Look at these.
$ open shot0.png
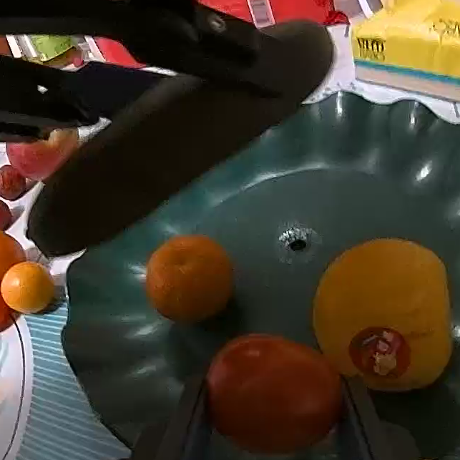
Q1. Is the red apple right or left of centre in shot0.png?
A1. Left.

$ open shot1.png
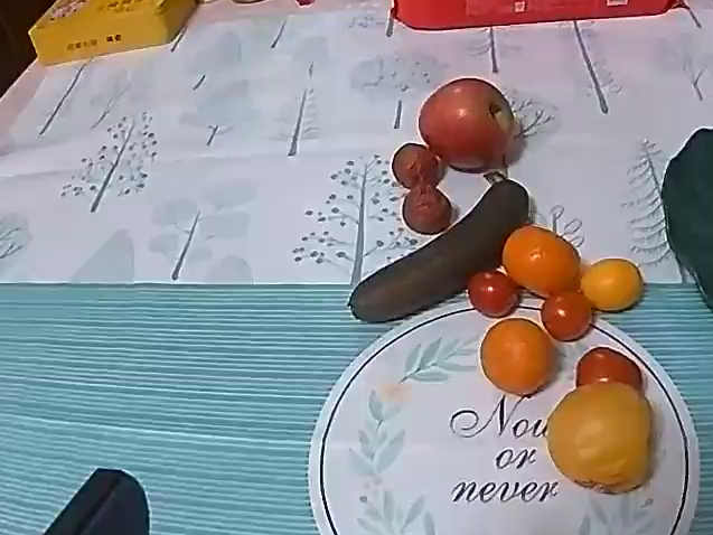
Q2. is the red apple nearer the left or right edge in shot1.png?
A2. Right.

